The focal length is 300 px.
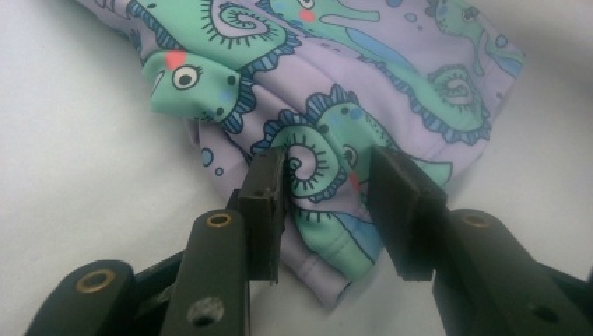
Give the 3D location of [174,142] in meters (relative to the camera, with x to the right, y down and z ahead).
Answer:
(-0.045, -0.010, 0.111)

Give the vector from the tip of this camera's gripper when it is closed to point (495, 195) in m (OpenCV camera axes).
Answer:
(0.079, 0.005, 0.021)

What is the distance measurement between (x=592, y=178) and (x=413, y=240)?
137mm

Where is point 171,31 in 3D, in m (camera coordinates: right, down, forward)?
(-0.039, -0.042, 0.093)

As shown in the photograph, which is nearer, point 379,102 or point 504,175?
point 379,102

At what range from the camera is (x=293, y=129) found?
0.092m

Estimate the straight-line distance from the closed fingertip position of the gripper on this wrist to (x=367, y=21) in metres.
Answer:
0.085

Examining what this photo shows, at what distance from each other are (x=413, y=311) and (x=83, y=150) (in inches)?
5.27

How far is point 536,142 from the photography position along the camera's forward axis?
6.03 inches

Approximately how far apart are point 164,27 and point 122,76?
0.053 metres

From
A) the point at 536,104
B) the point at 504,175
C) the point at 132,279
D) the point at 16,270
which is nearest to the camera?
the point at 132,279

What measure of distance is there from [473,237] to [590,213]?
0.121 metres

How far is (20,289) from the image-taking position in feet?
0.286

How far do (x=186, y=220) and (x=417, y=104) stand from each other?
9.3cm

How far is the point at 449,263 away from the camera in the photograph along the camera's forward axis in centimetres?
6.2

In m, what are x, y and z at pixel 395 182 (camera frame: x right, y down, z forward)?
(0.026, 0.004, 0.080)

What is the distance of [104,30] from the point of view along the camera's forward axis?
14.4 centimetres

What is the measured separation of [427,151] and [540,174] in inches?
3.11

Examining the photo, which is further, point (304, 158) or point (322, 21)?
point (322, 21)

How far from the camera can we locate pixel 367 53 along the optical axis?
114mm

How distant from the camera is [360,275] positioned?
9.2 cm

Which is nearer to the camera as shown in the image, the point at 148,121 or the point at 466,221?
the point at 466,221

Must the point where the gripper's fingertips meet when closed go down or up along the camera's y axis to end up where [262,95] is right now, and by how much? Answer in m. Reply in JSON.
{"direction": "up", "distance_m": 0.029}

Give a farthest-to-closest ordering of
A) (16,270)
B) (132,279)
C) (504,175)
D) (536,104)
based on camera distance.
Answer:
(536,104) → (504,175) → (16,270) → (132,279)

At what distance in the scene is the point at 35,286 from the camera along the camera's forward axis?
0.088 m

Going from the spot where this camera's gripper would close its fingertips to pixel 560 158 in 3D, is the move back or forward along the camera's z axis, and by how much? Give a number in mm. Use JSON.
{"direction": "forward", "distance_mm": 36}

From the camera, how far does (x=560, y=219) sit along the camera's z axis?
0.131m
